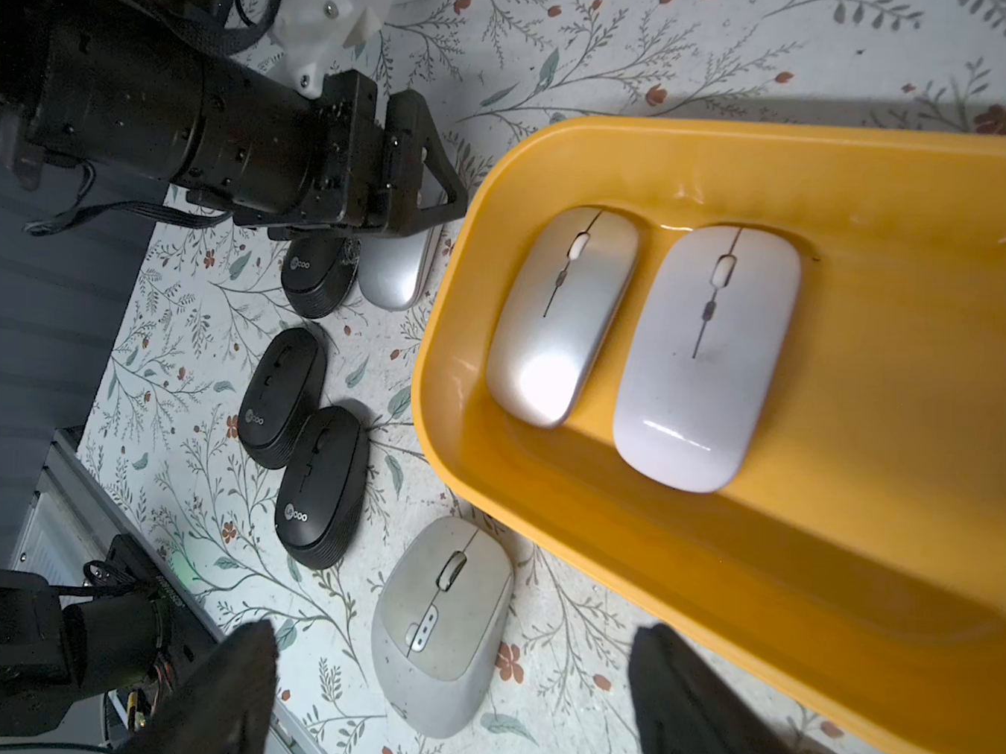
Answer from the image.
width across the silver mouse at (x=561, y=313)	5.5cm
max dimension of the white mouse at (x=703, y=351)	11.0cm
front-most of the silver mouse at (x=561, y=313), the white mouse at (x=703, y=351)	the white mouse
